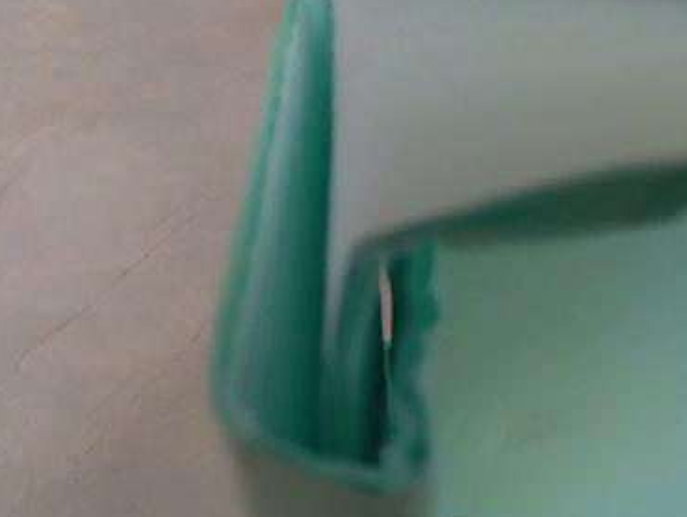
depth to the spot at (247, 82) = 9.7in
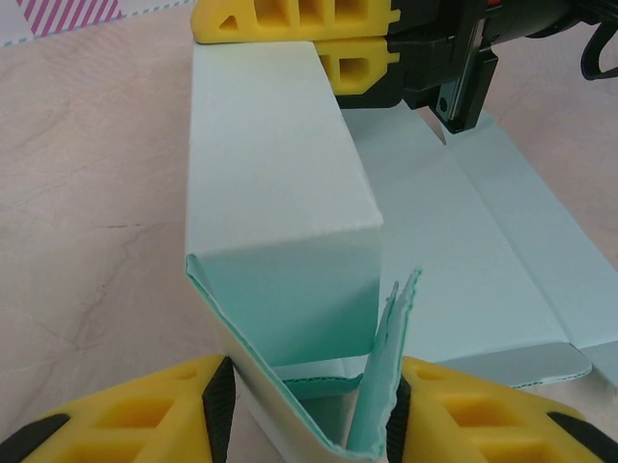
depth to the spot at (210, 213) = 3.1in
